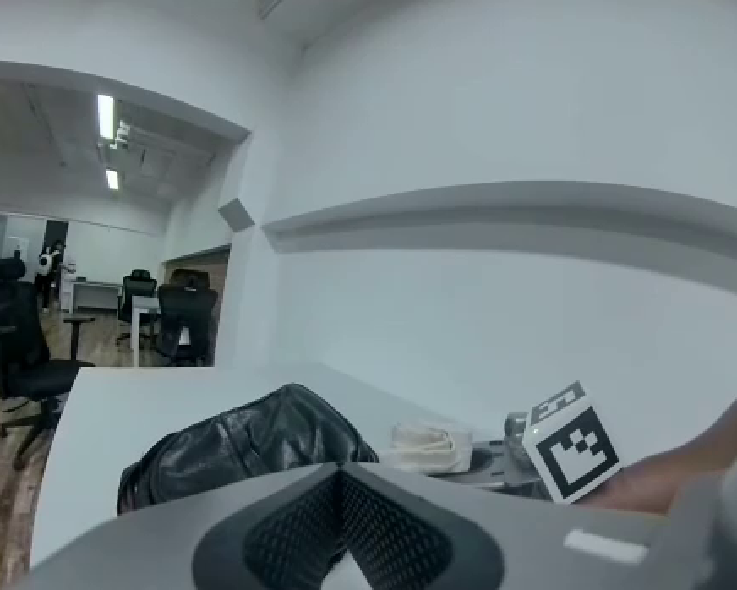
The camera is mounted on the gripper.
Question: In terms of depth, which comes first from the camera: the surface at 183,174 or the surface at 100,362?
Answer: the surface at 100,362

Question: Does the surface at 193,284 fall at a range of less than 0.9 meters from the camera?
Answer: no

Question: How far back from the lens is the surface at 294,122?
Answer: 1.55 meters

